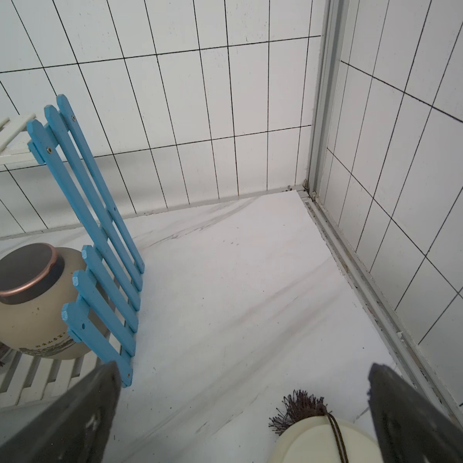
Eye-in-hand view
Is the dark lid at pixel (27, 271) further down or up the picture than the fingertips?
up
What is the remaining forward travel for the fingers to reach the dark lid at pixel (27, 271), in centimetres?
17.6cm
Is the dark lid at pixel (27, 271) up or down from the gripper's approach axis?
down
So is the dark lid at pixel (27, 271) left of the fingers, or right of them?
left
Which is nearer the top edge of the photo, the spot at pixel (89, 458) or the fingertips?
the fingertips
